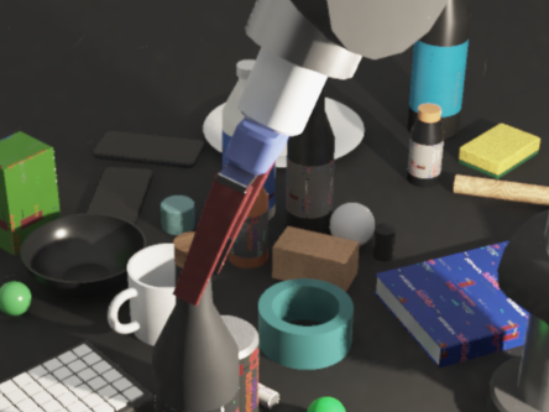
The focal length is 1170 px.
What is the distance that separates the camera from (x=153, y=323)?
4.276ft

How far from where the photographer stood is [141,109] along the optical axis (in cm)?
182.2

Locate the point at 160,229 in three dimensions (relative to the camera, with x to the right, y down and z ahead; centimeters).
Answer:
(-15.0, 3.1, 152.8)

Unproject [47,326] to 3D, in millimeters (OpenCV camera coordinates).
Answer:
(-263, 139, 1350)

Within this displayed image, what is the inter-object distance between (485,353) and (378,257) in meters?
0.214

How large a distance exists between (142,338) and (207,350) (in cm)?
35.5

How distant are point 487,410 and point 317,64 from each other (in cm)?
58.8

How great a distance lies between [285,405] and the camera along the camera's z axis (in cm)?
123.8

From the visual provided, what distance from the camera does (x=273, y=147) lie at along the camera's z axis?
2.557 feet

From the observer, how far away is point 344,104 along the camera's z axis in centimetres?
184.2

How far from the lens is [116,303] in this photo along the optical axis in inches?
50.45

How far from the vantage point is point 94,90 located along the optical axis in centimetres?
187.6

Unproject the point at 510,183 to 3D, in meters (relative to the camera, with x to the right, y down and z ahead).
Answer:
(0.317, -0.030, 1.587)

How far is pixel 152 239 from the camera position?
1.508m

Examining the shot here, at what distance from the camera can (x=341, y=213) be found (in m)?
1.470
